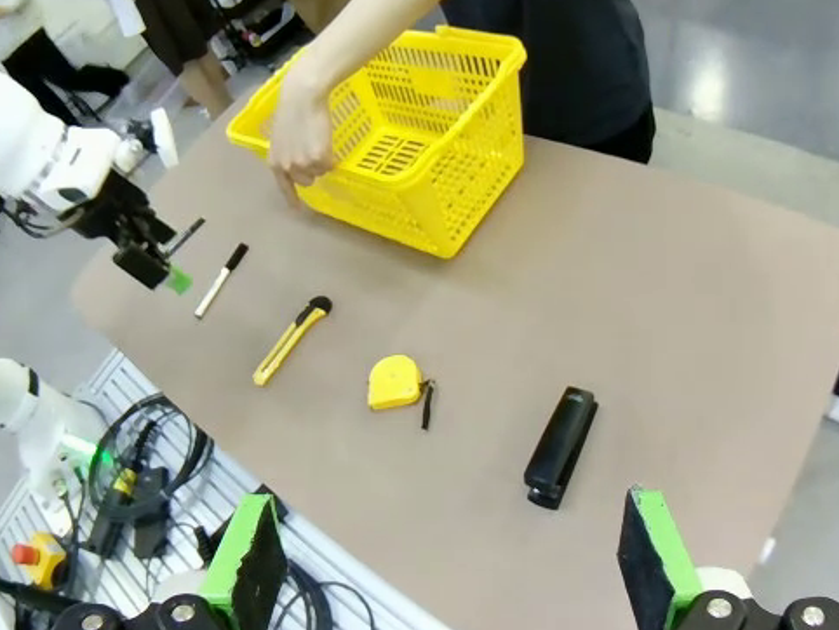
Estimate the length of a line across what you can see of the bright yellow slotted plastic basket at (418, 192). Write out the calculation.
Physical size: about 28.7 cm
Edges: (388, 238), (462, 30)
Apparent size = sqrt((462 - 388)^2 + (238 - 30)^2) = 221 px
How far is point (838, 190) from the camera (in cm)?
172.5
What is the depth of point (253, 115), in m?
0.823
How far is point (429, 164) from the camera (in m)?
0.633
